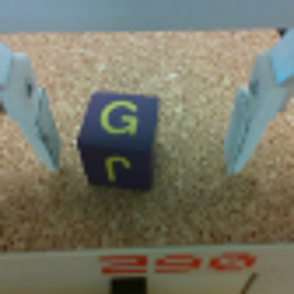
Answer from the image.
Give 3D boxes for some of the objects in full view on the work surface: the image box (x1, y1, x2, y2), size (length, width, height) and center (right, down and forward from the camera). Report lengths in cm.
purple cube: [77, 91, 158, 189]; [3.5, 3.3, 4.0]; [-1.2, -0.1, 18.8] cm

